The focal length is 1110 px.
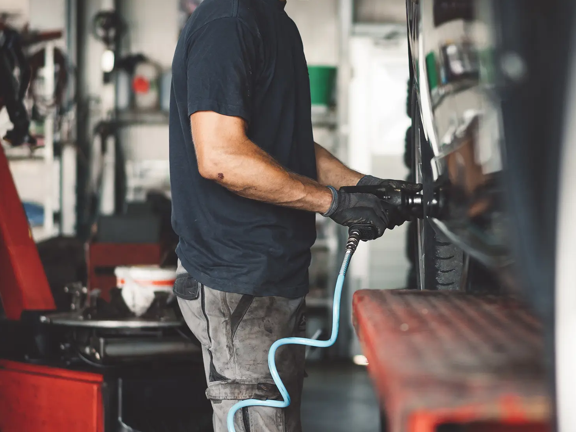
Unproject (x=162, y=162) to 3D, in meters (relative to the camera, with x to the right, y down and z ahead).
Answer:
(-0.91, -0.40, 8.29)

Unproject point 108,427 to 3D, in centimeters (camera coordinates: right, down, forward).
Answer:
(-55, 65, 350)

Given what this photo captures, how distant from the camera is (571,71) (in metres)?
0.95

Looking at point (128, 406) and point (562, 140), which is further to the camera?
point (128, 406)

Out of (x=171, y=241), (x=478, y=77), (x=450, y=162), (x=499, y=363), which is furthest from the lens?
(x=171, y=241)

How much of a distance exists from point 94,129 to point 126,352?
4.80 m

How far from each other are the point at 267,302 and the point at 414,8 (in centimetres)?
72

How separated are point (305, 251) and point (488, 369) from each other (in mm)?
1208

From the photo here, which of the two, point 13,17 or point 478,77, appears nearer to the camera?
point 478,77

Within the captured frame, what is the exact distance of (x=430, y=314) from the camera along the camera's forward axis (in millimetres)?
1651

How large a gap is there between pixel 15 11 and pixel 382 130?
282cm

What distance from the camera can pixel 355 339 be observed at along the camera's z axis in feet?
25.4

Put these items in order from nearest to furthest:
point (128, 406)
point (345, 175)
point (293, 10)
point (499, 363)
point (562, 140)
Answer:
point (562, 140) < point (499, 363) < point (345, 175) < point (128, 406) < point (293, 10)

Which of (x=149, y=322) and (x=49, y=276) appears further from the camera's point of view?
(x=49, y=276)

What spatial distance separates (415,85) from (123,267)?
5.50ft

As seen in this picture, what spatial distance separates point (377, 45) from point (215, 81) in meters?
5.92

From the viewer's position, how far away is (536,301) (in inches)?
41.5

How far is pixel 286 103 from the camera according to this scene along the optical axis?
2.35 m

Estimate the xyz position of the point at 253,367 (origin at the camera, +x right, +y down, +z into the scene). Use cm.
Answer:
(-7, 30, 223)

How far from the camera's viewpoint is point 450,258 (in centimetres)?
242

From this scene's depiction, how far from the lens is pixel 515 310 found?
1742 millimetres

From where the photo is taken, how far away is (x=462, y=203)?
1646 mm

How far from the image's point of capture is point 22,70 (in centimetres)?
438
